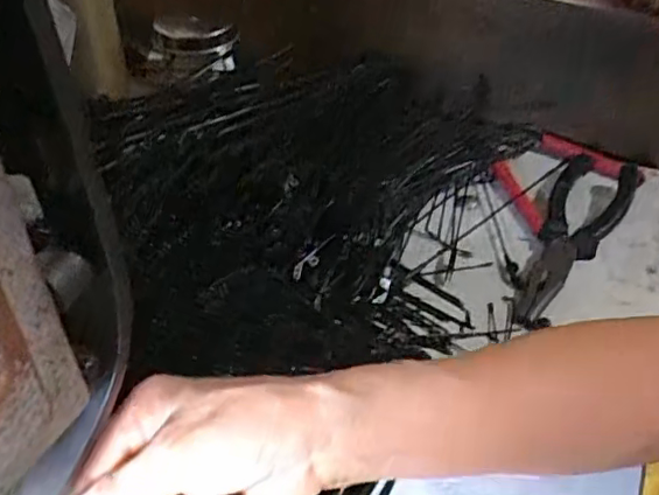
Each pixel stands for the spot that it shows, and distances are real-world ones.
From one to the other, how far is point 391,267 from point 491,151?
0.522 feet

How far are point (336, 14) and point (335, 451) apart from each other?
0.427 metres

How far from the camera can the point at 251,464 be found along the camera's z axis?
266mm

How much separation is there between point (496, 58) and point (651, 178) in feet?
0.520

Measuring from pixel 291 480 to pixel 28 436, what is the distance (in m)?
0.120

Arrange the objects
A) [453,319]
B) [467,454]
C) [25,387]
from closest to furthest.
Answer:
[25,387] → [467,454] → [453,319]

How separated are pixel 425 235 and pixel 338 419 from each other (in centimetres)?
24.2

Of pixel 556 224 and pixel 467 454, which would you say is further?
pixel 556 224

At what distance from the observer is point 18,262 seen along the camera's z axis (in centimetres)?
16.8

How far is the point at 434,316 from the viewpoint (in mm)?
435

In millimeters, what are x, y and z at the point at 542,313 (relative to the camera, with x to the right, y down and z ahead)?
(136, 42, 434)

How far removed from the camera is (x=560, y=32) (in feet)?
1.824

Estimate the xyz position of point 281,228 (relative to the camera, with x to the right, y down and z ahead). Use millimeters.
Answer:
(-31, -12, 435)

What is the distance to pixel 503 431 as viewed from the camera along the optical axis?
0.304 meters

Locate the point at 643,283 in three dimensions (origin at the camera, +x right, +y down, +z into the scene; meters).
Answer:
(0.213, 0.024, 0.462)

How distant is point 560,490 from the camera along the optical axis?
34.7cm

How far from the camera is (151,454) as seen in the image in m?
0.261

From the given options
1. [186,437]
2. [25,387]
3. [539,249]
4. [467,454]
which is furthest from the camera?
[539,249]

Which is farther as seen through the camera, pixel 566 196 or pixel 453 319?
pixel 566 196

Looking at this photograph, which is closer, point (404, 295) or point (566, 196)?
point (404, 295)

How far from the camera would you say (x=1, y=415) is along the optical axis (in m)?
0.172

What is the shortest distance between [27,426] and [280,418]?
0.107 meters

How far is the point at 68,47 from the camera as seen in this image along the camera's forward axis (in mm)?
440
